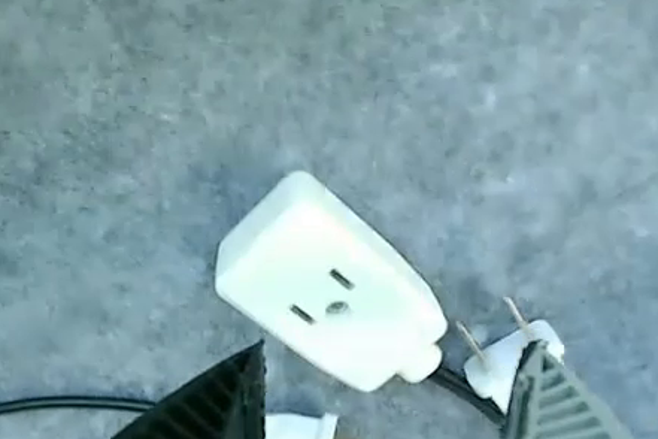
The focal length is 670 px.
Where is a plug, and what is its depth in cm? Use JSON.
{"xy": [303, 266], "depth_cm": 14.0}
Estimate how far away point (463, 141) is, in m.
0.154
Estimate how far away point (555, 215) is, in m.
0.160
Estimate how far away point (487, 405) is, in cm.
17.6
